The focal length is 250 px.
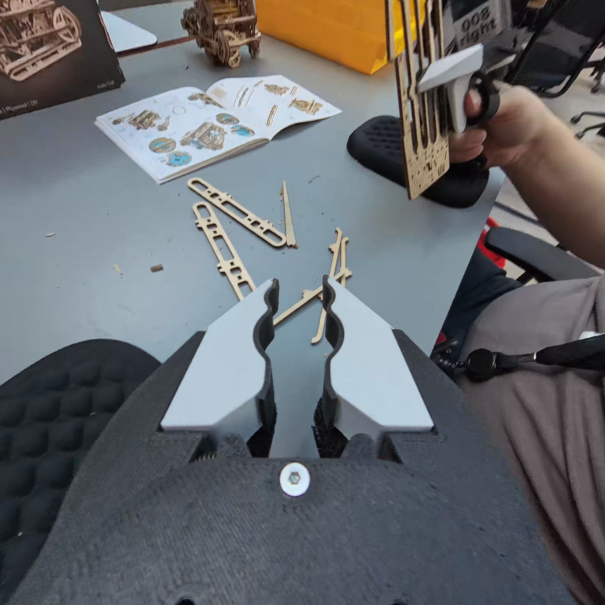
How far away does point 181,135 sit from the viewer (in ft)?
0.993

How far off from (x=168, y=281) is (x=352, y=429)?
19.4 cm

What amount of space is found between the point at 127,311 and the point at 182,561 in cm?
19.1

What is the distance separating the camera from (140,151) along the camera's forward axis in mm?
284

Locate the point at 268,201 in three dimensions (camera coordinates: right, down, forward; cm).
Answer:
(-3.6, -10.9, 27.3)

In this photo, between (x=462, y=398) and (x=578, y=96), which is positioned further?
(x=578, y=96)

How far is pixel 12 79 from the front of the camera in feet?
0.892

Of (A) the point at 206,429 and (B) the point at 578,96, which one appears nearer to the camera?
(A) the point at 206,429

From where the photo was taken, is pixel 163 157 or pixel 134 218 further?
pixel 163 157

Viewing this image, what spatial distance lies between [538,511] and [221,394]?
11.99 inches

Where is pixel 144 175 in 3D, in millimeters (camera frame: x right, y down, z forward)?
(-167, -134, 268)

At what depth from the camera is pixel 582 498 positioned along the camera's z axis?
17.8cm

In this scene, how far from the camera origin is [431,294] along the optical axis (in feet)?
0.781

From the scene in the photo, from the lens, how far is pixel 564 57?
63.27 inches

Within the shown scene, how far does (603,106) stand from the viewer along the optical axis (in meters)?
2.806

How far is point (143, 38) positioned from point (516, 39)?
54.7cm

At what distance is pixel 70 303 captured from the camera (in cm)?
18.9
